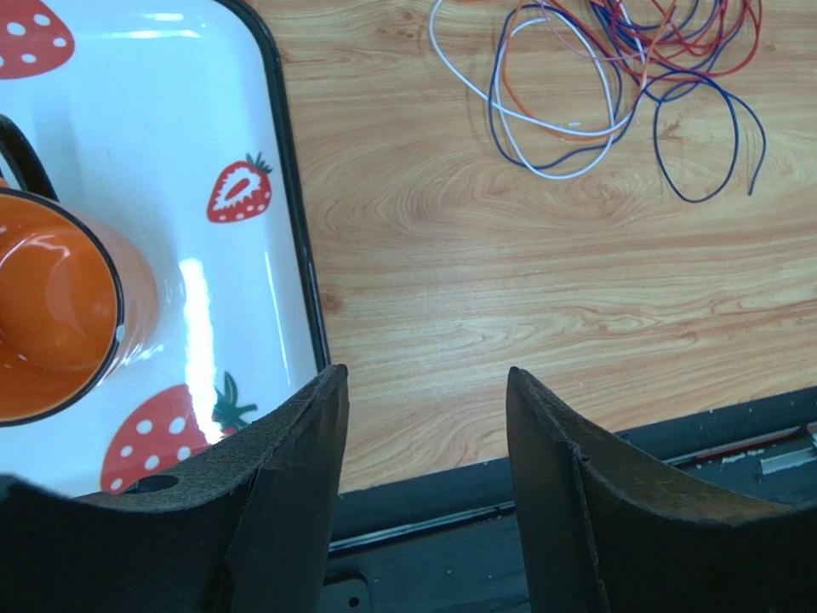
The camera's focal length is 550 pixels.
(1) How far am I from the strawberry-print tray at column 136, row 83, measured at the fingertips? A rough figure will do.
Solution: 10 inches
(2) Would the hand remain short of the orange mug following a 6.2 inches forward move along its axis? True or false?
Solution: false
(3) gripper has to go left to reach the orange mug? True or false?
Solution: true
